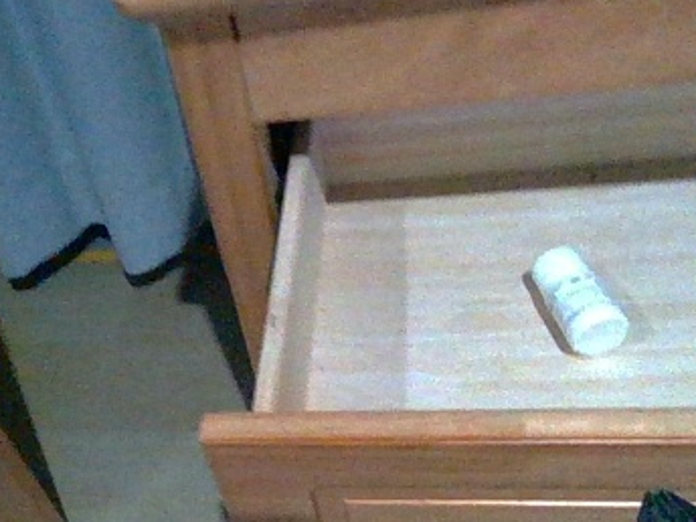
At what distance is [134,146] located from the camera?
81.4cm

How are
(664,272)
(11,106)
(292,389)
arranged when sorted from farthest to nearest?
(11,106) > (664,272) > (292,389)

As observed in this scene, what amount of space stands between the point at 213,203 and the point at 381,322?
11.4 cm

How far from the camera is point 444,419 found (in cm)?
28.2

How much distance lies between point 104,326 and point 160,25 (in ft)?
1.891

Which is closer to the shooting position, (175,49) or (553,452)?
(553,452)

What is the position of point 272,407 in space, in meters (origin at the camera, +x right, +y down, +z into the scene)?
(-0.031, 0.061, 0.329)

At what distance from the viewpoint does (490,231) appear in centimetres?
49.9

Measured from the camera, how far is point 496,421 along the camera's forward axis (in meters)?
0.280

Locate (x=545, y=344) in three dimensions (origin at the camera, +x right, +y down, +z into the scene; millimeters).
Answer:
(102, 45, 436)

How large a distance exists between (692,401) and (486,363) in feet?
0.318

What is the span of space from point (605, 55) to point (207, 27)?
18.0 cm

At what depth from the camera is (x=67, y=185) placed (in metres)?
0.895

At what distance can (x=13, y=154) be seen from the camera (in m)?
0.830

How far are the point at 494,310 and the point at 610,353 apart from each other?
6.3 cm

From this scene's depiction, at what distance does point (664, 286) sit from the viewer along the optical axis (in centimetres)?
45.7

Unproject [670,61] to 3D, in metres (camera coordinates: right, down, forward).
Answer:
(0.142, -0.087, 0.392)

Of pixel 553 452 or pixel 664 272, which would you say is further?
pixel 664 272

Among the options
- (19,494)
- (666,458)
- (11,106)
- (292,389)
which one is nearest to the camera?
(666,458)

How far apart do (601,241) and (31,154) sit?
2.011 feet

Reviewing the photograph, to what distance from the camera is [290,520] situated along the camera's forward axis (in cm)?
31.9

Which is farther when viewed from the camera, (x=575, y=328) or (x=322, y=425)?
(x=575, y=328)

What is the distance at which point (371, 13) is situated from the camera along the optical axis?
1.238 feet
